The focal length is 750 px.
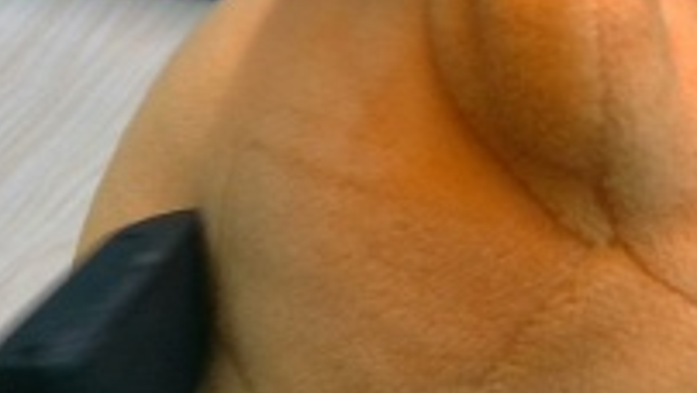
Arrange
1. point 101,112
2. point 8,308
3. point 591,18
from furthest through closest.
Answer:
point 101,112 → point 8,308 → point 591,18

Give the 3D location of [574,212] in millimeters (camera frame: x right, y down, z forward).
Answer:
(21, 1, 69)

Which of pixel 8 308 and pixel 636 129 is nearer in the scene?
pixel 636 129

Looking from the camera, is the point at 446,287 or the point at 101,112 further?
the point at 101,112

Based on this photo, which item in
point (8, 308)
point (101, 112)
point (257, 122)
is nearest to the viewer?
point (257, 122)

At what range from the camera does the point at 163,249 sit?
0.265 ft

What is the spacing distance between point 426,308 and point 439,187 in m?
0.01

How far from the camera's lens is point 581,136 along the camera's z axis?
6.6cm

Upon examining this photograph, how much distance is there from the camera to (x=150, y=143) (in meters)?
0.10

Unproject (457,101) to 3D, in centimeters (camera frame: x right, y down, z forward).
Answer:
(1.1, -0.9, 7.2)

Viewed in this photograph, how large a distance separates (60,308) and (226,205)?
0.88 inches

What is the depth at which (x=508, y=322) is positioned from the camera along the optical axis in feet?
0.23

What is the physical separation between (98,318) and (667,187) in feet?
0.17

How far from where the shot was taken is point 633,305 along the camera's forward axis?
6.9cm

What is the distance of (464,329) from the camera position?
7.1 cm

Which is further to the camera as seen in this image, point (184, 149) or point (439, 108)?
point (184, 149)

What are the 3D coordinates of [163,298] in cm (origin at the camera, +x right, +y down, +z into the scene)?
(-1.9, 1.0, 7.8)

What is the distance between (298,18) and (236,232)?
2.6 cm

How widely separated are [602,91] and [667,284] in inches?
0.79

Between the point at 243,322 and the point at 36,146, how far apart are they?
18.8cm

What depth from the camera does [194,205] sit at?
0.305 feet

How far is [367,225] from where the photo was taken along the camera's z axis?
7.4 centimetres

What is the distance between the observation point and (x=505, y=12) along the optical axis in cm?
6.6
